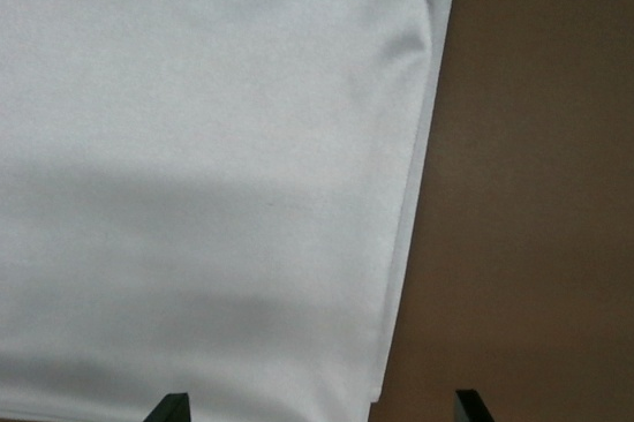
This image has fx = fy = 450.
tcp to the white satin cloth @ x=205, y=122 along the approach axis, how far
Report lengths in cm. Roughly 11.3 centimetres.
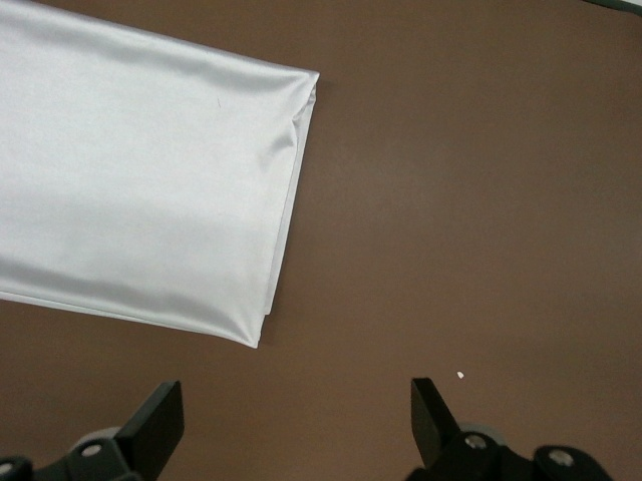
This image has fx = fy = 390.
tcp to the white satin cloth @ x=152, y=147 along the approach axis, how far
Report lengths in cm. Roughly 33.0 centimetres.
